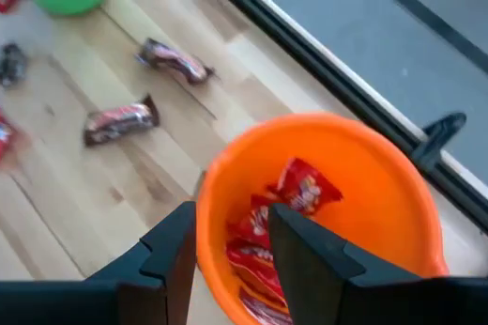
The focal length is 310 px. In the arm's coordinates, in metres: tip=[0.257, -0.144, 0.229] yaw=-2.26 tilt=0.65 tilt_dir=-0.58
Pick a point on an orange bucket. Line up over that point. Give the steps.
Orange bucket: pixel (385, 215)
Where the gripper would land: (238, 242)
Gap right in the picture ≈ 0.118 m
Gap up in the picture ≈ 0.018 m
Picture right, in the arm's axes = (cos(yaw), sin(yaw)) = (cos(-2.26), sin(-2.26)) = (-0.636, -0.772)
Picture up, in the arm's axes = (-sin(yaw), cos(yaw)) = (0.772, -0.636)
Move = gap right × picture right + gap up × picture up = 0.118 × (-0.636, -0.772) + 0.018 × (0.772, -0.636) = (-0.061, -0.103) m
New position = tip + move = (0.257, -0.144) + (-0.061, -0.103) = (0.196, -0.247) m
Distance to move = √((-0.061)² + (-0.103)²) = 0.120 m
Lined up to begin with (within 0.02 m)? 0.120 ≥ 0.02, so no
